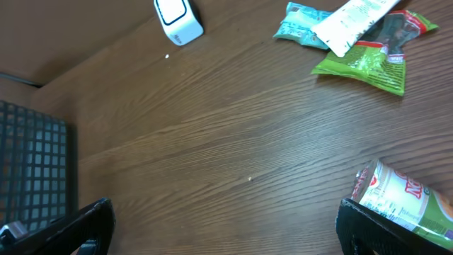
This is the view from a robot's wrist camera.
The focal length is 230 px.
- Ignoring left-right and up-down, how far ahead of the fingers along the tool axis is the green packet at <371, 64>?
- 302 mm
- To center the gripper on the green packet at <371, 64>, go left or right?
- right
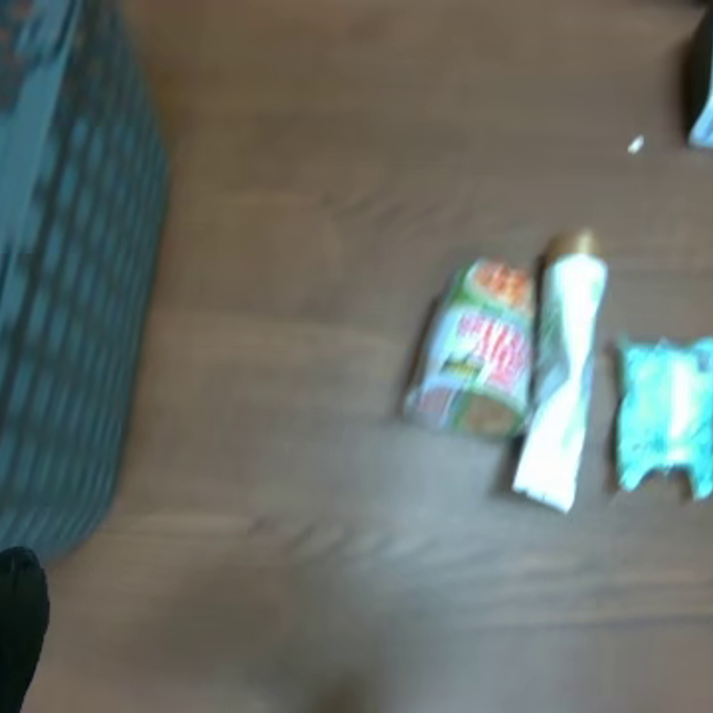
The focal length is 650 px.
- Ignoring left-right and up-down, how far ahead of the fingers along the tool axis is the teal packet at <666, 424>?
- 343 mm
- To center the gripper on the teal packet at <666, 424>, go left or right?
- right
